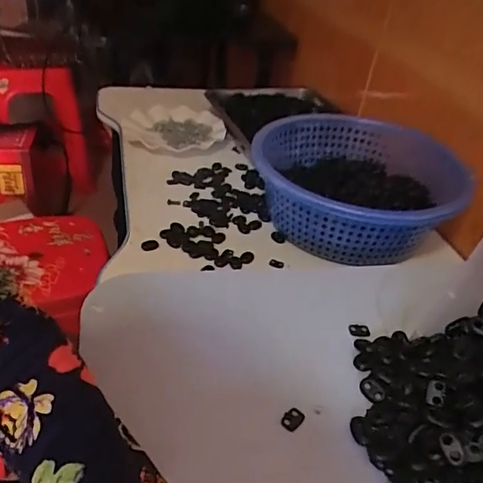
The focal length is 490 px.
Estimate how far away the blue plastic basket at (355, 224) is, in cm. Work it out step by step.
Edge pixels: (249, 148), (473, 193)
True size: about 31.6 cm
Size in the image = sqrt((473 - 249)^2 + (193 - 148)^2) = 228 px
Distance from the camera = focal length * true size / size in the image = 490 * 31.6 / 228 = 67.9 cm
